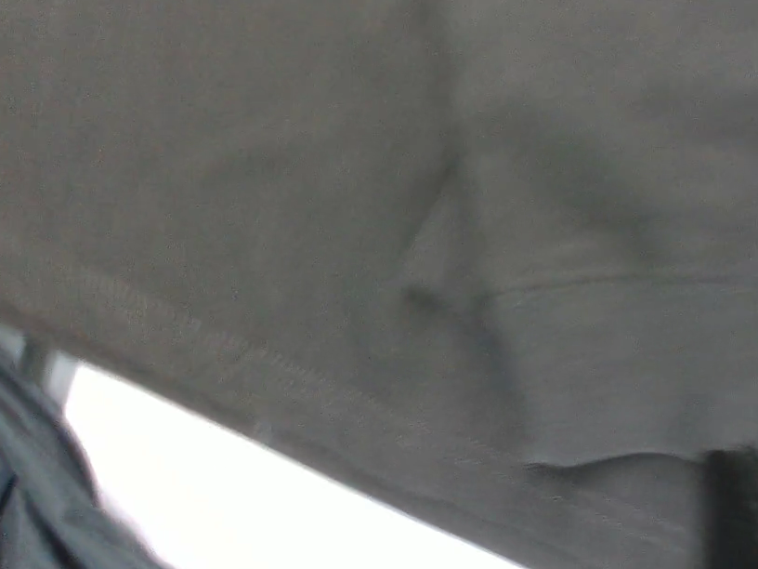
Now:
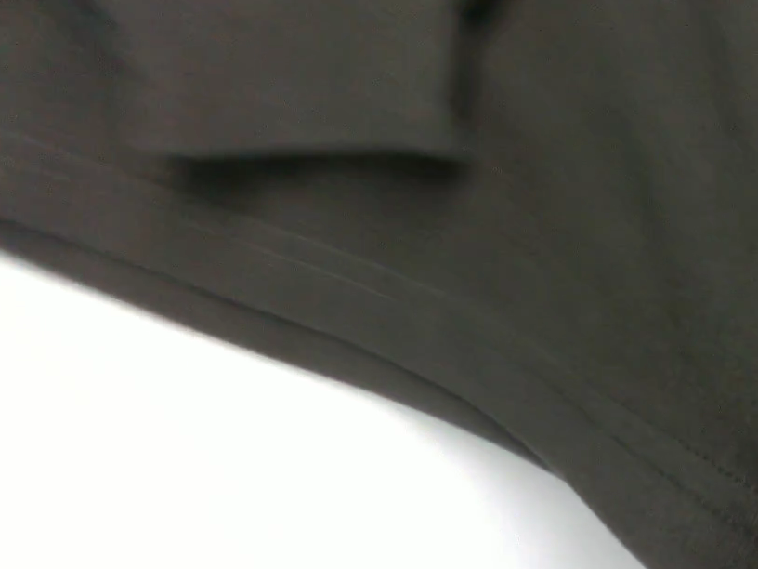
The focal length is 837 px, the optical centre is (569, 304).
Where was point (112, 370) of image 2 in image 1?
out of view
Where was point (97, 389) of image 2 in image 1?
out of view
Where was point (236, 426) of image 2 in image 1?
out of view
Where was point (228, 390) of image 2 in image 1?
out of view
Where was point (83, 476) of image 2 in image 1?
out of view
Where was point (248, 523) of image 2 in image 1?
out of view
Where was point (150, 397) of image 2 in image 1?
out of view
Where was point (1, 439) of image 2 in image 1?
out of view
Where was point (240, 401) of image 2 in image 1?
out of view
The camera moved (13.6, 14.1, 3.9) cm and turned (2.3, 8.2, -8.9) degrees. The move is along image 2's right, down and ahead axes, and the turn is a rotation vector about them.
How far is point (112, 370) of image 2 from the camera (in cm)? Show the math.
Same point in image 1: out of view, so can't triangulate
Depth ≈ 22.8 cm
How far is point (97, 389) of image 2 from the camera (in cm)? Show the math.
Same point in image 1: out of view, so can't triangulate
Depth ≈ 22.9 cm
